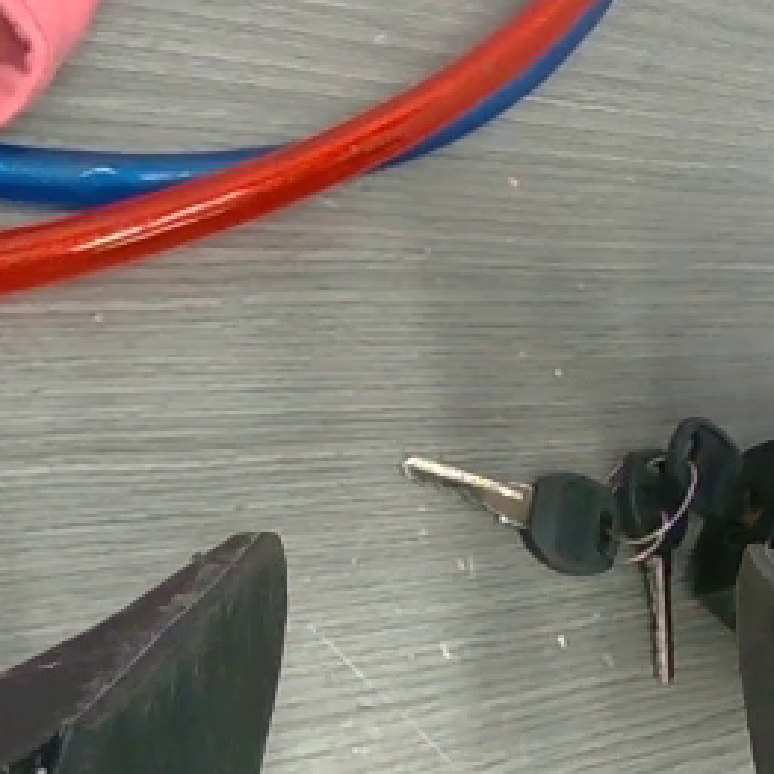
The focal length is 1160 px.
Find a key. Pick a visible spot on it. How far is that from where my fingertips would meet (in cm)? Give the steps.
Where the fingertips would meet: at (506, 565), depth ≈ 14.9 cm
Key: at (651, 509), depth ≈ 30.6 cm
Forward = object depth - fingertip depth = 30.6 - 14.9 = 15.7 cm
Right of the fingertips ≈ 3.6 cm
Down from the fingertips ≈ 0.3 cm
Total distance = √(forward² + right² + down²) = √(15.7² + 3.6² + 0.3²) = 16.1 cm
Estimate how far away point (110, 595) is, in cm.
24.2
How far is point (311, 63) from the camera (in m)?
0.306
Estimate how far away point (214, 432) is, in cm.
26.4
